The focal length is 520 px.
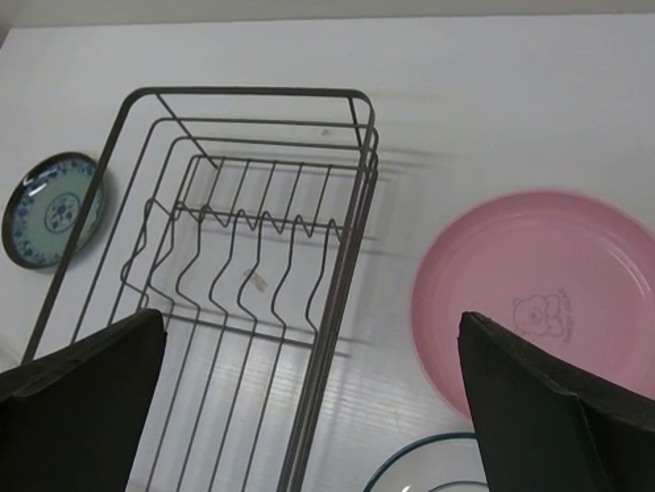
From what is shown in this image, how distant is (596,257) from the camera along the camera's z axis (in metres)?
0.405

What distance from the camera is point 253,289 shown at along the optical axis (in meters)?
0.501

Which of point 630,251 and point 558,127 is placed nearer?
point 630,251

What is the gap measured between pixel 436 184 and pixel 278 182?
6.38 inches

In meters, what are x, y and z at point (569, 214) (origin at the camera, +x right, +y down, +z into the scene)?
(0.197, -0.026, 0.418)

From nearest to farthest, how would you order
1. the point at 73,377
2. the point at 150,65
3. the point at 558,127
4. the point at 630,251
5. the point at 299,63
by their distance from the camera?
the point at 73,377, the point at 630,251, the point at 558,127, the point at 299,63, the point at 150,65

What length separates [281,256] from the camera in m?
0.504

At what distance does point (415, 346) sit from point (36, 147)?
22.36 inches

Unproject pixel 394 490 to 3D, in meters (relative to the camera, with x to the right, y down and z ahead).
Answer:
(0.052, 0.188, 0.393)

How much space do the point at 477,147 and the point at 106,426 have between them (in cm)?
43.2

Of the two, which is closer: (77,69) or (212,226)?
(212,226)

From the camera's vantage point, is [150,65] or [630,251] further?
[150,65]

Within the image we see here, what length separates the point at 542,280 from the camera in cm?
41.5

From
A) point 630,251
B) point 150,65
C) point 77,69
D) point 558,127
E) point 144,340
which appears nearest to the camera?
point 144,340

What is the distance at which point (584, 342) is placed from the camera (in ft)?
1.275

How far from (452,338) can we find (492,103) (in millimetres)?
226

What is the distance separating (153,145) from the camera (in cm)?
61.2

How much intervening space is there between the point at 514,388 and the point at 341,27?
54.8cm

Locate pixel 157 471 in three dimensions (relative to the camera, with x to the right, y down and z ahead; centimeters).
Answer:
(-15.6, 20.6, 46.7)

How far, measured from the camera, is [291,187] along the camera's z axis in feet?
1.735

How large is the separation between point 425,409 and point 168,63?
0.514 metres

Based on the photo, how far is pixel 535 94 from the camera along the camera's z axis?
47.6cm

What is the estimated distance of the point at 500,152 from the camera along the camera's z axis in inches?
18.45
